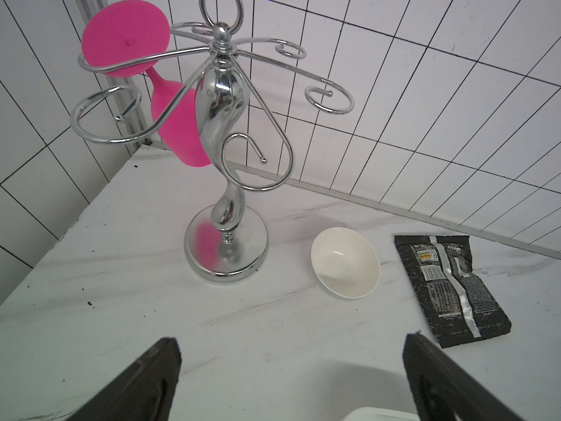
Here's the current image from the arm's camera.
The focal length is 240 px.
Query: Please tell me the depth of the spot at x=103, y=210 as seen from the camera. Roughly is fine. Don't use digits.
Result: Forty-three centimetres
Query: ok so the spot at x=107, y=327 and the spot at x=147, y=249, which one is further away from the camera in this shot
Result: The spot at x=147, y=249
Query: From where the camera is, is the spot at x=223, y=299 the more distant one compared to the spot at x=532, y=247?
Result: No
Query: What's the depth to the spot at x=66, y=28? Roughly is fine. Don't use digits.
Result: Thirty-seven centimetres
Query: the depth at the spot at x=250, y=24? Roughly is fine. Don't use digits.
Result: Thirty-seven centimetres
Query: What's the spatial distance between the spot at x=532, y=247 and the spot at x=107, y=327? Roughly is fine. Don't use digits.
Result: Eighty-nine centimetres
